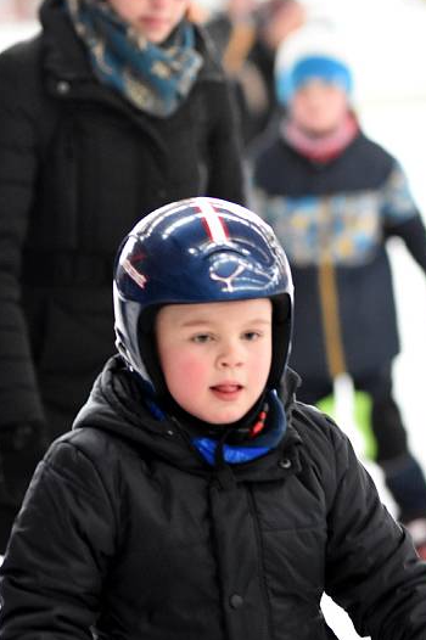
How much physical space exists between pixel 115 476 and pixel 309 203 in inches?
203

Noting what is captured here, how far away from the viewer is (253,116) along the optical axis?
20505 mm

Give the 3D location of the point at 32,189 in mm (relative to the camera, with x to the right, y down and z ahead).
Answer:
(-269, -195, 5461)

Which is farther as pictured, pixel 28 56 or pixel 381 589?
pixel 28 56

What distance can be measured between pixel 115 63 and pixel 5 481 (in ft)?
2.24

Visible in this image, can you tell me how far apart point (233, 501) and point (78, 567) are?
18cm

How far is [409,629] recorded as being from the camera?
3623 mm

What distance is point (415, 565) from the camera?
3.76m

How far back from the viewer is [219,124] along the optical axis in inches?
232

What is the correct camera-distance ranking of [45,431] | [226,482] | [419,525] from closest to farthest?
[226,482], [45,431], [419,525]

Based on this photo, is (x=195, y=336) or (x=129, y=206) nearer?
(x=195, y=336)

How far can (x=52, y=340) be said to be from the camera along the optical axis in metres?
5.59

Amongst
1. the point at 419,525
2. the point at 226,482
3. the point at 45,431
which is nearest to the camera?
the point at 226,482

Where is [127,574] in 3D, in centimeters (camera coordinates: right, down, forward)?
(-8, 25, 362)

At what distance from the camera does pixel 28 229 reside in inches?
219

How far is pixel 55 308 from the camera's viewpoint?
5.57 metres

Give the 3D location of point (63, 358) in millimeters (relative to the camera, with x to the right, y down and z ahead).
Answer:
(-228, 59, 5605)

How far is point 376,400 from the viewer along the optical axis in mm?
8711

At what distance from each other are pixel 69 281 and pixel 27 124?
285 mm

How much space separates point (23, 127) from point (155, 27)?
33 cm

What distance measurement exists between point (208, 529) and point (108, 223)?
1.95 meters

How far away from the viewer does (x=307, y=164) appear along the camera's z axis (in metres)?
8.79

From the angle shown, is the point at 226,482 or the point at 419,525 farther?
the point at 419,525
